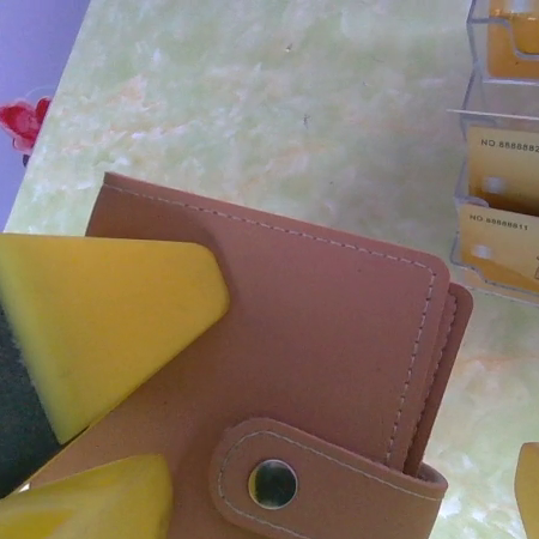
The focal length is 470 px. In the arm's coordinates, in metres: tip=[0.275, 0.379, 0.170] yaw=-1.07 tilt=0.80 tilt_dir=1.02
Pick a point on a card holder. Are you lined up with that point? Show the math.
Card holder: at (296, 347)
Where the gripper would land if lowered vertically: (342, 470)
Gap right in the picture ≈ -0.007 m
Gap up in the picture ≈ 0.024 m
Picture right, in the arm's axes = (cos(yaw), sin(yaw)) = (cos(-1.07), sin(-1.07)) = (0.480, -0.877)
Picture up, in the arm's axes = (-sin(yaw), cos(yaw)) = (0.877, 0.480)
Move = gap right · picture right + gap up · picture up = -0.007 · (0.480, -0.877) + 0.024 · (0.877, 0.480) = (0.018, 0.018) m
Target = tip + move = (0.275, 0.379) + (0.018, 0.018) = (0.293, 0.397) m
Length of the move = √(0.018² + 0.018²) = 0.025 m
Lined up (within 0.02 m)? 0.025 ≥ 0.02, so no
